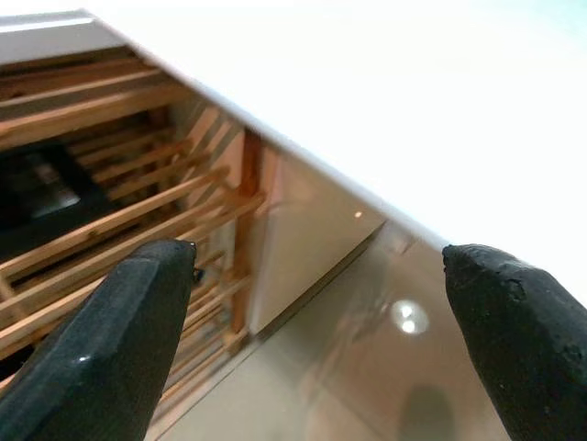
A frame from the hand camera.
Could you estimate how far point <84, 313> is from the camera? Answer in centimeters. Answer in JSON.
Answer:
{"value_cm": 6.3}
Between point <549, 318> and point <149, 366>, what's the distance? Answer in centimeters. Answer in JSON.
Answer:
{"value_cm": 7.5}
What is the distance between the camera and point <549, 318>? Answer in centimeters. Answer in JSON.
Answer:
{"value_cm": 6.5}
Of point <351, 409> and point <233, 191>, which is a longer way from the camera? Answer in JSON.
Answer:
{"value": "point <351, 409>"}
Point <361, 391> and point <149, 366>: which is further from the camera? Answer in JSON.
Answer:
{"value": "point <361, 391>"}
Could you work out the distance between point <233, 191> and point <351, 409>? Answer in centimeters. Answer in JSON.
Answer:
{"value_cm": 60.4}
